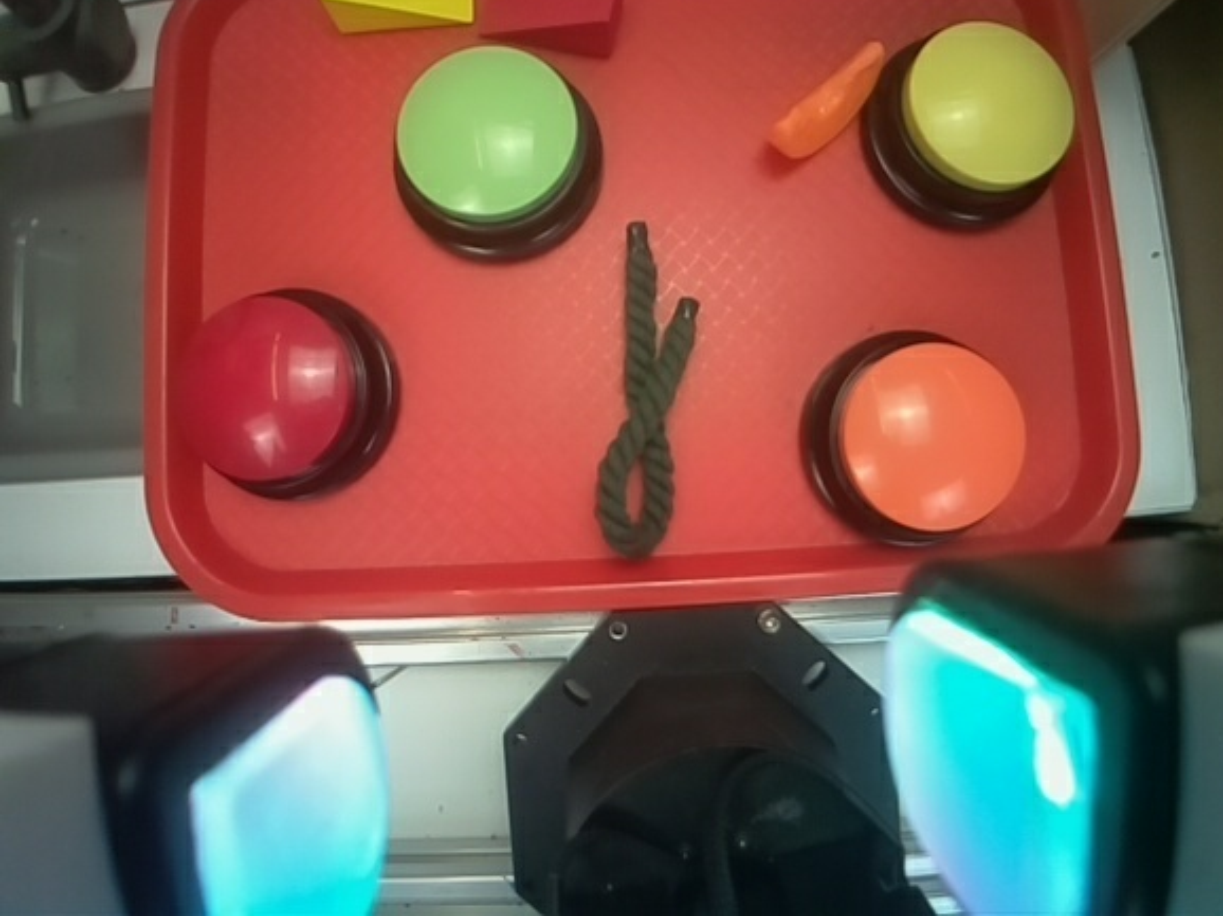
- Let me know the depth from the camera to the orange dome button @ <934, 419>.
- Approx. 26.0 cm
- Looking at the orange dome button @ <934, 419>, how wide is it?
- Approx. 7.1 cm
